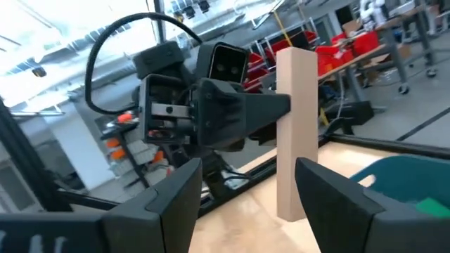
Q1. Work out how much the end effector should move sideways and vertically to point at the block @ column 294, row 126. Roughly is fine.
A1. 4 cm right / 0 cm up

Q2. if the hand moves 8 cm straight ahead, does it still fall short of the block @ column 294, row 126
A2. no

